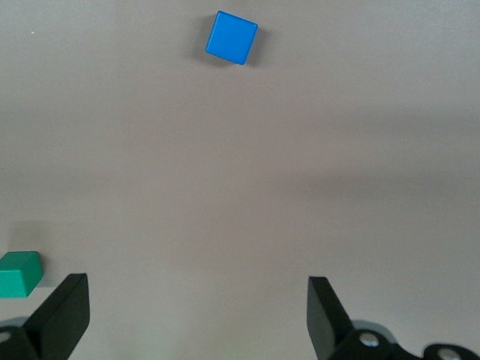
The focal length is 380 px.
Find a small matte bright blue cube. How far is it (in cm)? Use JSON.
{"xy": [234, 33], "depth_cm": 43.6}
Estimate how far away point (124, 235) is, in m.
0.574
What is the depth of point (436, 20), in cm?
47.6
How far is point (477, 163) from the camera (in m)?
0.536
